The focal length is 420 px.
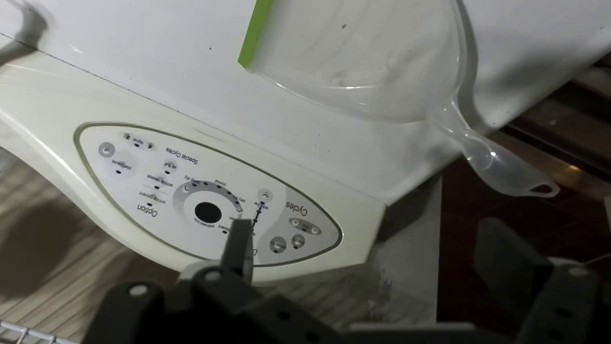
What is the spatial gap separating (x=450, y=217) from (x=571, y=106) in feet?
2.590

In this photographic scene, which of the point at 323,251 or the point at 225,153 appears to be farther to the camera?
the point at 323,251

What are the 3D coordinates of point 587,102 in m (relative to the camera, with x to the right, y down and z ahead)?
(0.903, -0.221, 1.386)

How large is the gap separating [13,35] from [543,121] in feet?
5.021

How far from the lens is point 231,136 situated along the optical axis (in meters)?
0.517

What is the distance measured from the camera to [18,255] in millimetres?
880

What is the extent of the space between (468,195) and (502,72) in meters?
1.608

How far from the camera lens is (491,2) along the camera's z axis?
13.39 inches

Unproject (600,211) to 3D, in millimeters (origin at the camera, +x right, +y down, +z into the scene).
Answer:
(1222, 164, 1787)

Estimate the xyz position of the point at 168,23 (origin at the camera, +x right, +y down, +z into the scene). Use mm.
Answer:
(-136, -147, 412)

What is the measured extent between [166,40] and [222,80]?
6.9cm

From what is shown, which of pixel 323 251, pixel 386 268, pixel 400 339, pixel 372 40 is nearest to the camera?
pixel 400 339

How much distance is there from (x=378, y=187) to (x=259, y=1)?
0.289m

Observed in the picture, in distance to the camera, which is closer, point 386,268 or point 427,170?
point 427,170

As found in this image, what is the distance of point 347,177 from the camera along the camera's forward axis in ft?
1.819

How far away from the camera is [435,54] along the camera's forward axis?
387mm

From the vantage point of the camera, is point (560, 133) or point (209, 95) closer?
point (209, 95)

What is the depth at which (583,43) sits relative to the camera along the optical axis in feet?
1.154

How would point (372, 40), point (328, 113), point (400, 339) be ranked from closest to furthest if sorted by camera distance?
point (400, 339) < point (372, 40) < point (328, 113)

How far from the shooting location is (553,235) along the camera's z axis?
1.990 metres

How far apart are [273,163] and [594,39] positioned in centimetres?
33.9

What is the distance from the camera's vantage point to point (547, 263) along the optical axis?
5.06 inches

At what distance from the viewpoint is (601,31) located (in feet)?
1.117
